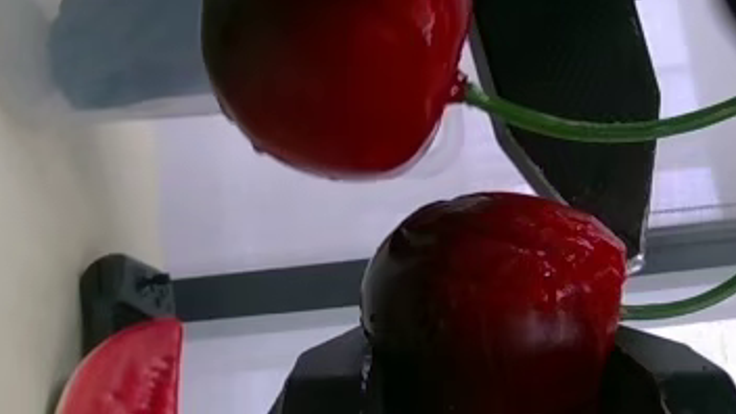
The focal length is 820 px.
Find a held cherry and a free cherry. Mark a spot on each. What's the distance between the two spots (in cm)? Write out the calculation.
Held cherry: at (494, 318), depth ≈ 8.4 cm
Free cherry: at (337, 34), depth ≈ 9.0 cm
Difference in the image plane ≈ 3.5 cm
Depth difference = 9.0 − 8.4 = 0.6 cm
Straight-line distance = √(difference in the image plane² + depth difference²) = √(3.5² + 0.6²) = 3.6 cm
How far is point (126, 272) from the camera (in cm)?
50.7
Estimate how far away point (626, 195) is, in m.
0.122
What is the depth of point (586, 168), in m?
0.123
